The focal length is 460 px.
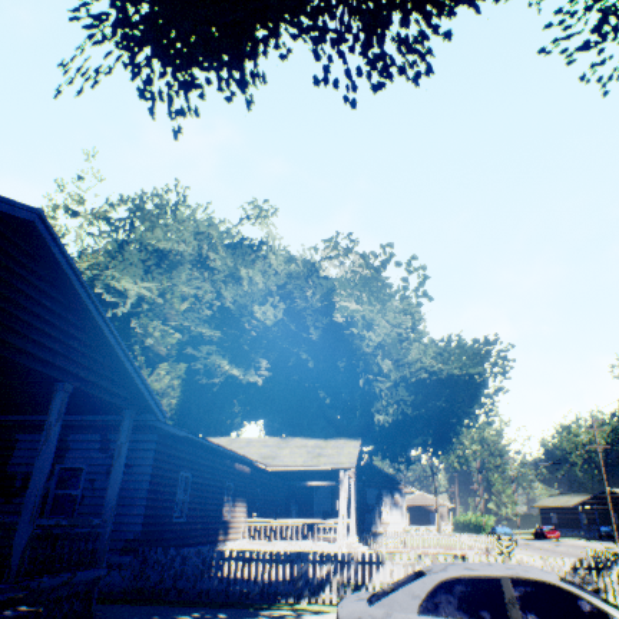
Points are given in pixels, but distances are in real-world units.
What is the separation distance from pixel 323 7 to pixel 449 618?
11.2 metres

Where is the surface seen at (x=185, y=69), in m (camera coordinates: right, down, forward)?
(-2.67, -5.23, 10.37)

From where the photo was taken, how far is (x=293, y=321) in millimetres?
32126

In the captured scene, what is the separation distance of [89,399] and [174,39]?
8.52 metres

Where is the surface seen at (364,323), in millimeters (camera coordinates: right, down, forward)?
(3681, 952, 29528)

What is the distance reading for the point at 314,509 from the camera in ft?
114

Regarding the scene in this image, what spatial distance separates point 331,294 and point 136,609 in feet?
72.7

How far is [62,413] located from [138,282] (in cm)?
2485

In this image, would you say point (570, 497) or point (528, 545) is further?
point (570, 497)

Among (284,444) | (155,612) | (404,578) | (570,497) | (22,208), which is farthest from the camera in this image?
(570,497)

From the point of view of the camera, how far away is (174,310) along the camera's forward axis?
31.8 meters

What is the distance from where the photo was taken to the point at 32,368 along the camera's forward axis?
8466 millimetres

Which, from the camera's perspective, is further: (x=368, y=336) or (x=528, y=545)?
(x=528, y=545)

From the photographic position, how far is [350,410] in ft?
127

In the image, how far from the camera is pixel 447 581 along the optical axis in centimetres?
548

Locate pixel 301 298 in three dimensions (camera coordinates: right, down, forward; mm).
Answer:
(-422, -669, 31969)

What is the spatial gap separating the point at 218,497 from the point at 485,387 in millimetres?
17769

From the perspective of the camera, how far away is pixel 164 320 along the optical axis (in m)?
32.2

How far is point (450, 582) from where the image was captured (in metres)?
5.46

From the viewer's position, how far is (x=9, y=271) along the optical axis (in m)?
8.02

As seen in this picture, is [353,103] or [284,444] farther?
[284,444]

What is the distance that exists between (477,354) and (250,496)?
629 inches

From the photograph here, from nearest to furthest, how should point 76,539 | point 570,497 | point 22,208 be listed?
point 22,208, point 76,539, point 570,497
